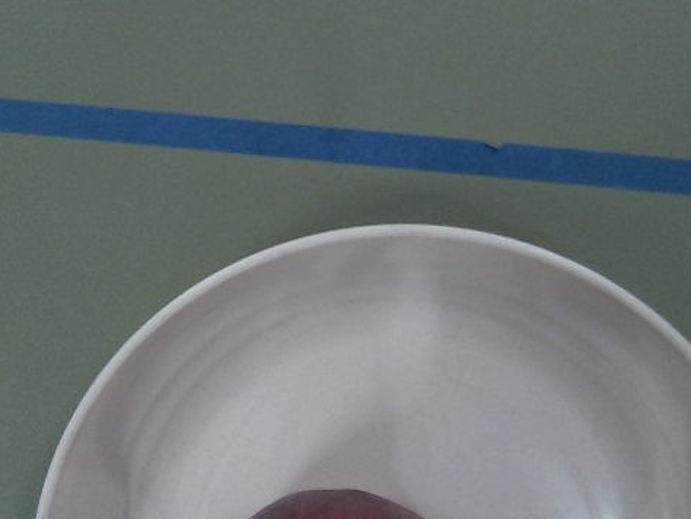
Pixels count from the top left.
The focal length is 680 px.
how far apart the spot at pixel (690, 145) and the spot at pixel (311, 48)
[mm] About 113 mm, straight-line.
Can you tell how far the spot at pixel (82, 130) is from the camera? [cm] Looks like 20.0 cm.
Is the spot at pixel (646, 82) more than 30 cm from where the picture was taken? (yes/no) No
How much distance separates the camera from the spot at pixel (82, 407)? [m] That's 0.175 m.
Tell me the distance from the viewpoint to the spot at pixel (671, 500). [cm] Its depth is about 19.2 cm.
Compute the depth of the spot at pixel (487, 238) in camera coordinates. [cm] It's about 17.6 cm away.
